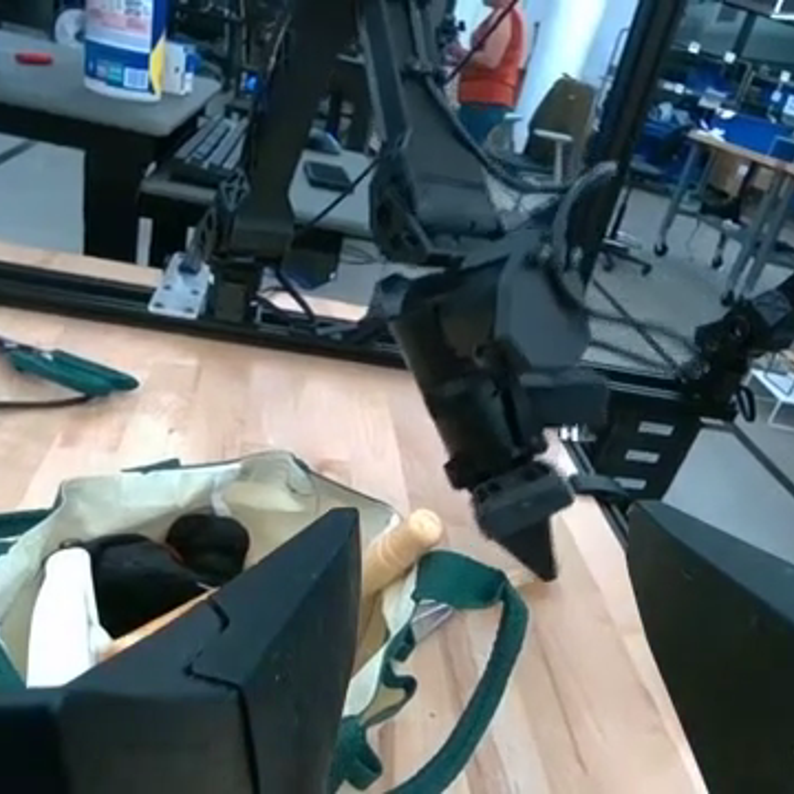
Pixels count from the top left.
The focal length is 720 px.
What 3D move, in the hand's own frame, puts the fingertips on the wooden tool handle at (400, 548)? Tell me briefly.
Roughly 20 mm to the left, 104 mm down and 165 mm forward.
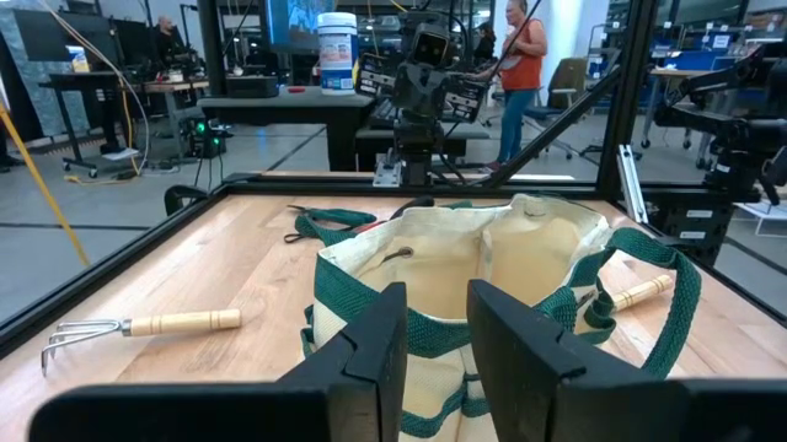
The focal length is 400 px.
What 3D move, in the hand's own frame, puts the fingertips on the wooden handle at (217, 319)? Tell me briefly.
Roughly 182 mm to the left, 159 mm down and 227 mm forward.
